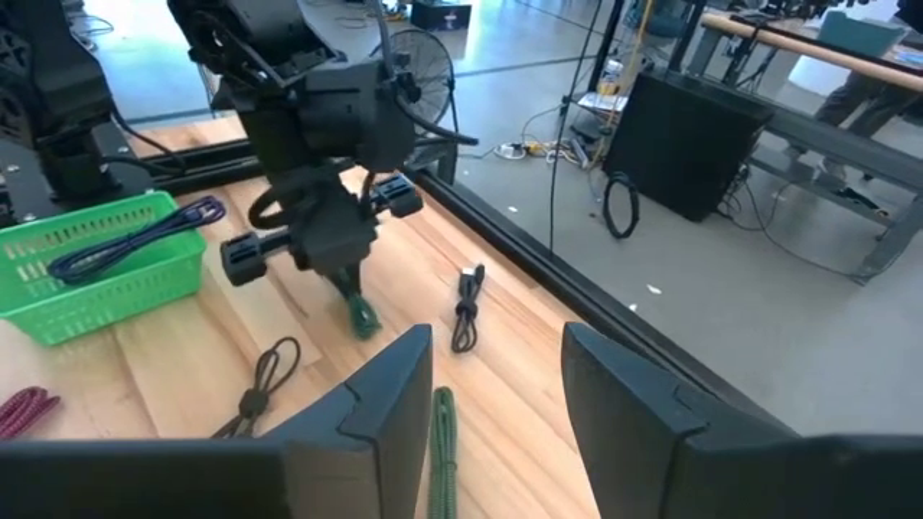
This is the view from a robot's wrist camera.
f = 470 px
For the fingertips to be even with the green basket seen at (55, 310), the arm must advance 23 cm.
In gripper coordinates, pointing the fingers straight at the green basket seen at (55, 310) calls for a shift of 33 cm left and 11 cm down.
